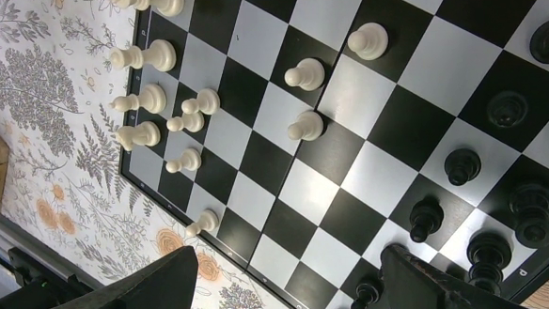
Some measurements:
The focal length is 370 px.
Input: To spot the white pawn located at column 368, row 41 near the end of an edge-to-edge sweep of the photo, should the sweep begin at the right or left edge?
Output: left
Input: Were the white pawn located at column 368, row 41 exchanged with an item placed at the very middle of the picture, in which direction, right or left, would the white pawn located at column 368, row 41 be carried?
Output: left
